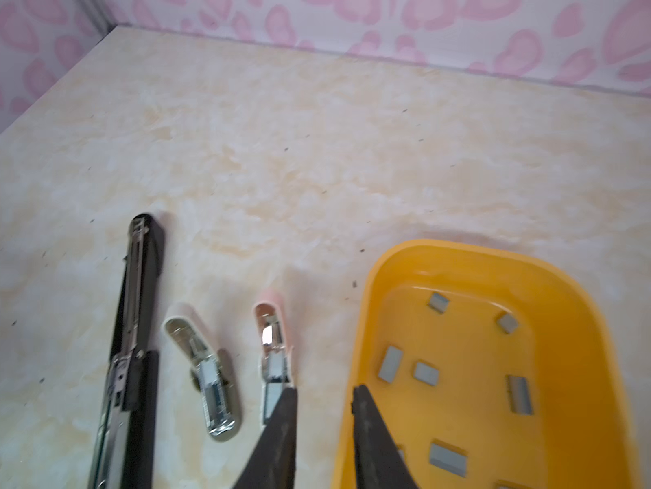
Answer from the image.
Input: To swap the small pink stapler at x=271, y=338 and the long black stapler at x=134, y=317, which way should someone at the camera slide the small pink stapler at x=271, y=338, right or left?
Output: left
Input: Horizontally speaking, is the long black stapler at x=134, y=317 between the small pink stapler at x=271, y=338 and the right edge of the image?
Output: no
